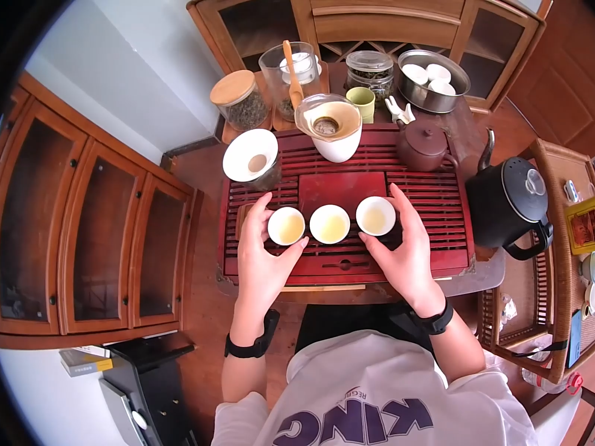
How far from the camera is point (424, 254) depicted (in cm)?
24.4

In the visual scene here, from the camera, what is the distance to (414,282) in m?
0.248

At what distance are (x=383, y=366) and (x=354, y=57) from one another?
0.564 metres

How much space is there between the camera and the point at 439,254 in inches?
11.43

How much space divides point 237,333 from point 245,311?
0.128 ft

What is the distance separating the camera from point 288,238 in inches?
12.26

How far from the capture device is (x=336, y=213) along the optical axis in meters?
0.325

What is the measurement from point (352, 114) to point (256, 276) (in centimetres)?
25.1

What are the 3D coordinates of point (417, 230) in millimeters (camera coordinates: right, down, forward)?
(144, 7, 248)

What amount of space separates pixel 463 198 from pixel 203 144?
4.558 feet

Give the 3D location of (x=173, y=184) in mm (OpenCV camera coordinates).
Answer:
(-637, -205, 1035)

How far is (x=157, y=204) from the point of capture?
4.929ft

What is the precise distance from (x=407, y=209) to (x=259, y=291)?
0.210 m

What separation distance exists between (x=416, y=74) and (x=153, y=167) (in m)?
1.069

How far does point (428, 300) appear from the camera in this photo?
0.243 meters

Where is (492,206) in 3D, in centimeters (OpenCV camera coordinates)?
(33.7, -3.8, 29.1)

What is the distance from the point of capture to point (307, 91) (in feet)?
1.528

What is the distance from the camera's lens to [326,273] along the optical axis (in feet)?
1.080
